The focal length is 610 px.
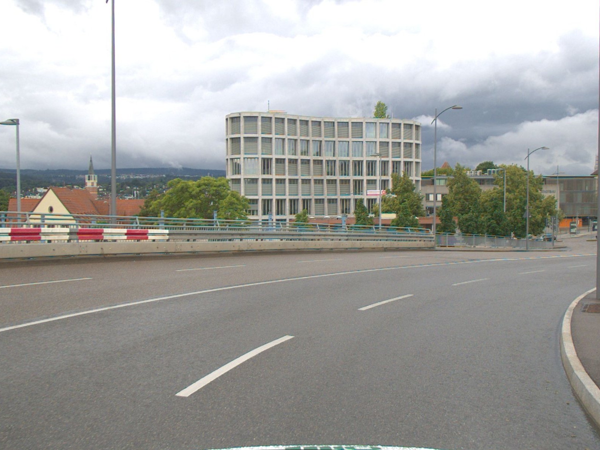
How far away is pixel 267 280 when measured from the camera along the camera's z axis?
47.9ft

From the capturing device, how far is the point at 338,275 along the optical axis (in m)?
16.7

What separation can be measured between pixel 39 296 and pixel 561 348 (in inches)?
329

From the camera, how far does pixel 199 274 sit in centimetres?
1539

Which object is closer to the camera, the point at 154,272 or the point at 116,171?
the point at 154,272

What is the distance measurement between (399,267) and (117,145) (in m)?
9.86

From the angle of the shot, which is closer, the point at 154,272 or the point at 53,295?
the point at 53,295

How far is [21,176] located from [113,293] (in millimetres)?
11910

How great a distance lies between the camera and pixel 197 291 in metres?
12.2

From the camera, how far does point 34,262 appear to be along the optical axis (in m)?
15.8

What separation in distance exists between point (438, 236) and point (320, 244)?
1735cm

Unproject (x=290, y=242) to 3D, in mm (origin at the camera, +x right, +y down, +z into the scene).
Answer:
(-429, 707, 26357)

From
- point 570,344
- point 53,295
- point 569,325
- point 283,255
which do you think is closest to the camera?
point 570,344

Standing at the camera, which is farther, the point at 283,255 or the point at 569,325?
the point at 283,255

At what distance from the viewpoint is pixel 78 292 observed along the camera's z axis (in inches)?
441

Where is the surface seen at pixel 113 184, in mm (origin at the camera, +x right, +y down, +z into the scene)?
(-5926, -1228, 19298)

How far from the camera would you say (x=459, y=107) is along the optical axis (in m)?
37.4

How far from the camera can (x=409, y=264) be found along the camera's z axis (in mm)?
21783

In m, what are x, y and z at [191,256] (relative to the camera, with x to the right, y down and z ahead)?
(-3.78, 1.04, 21.09)

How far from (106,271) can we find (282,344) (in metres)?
9.01

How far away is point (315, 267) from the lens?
61.3ft

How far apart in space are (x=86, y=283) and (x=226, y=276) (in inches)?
143

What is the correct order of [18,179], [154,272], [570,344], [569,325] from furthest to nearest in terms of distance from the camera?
[18,179] > [154,272] > [569,325] > [570,344]
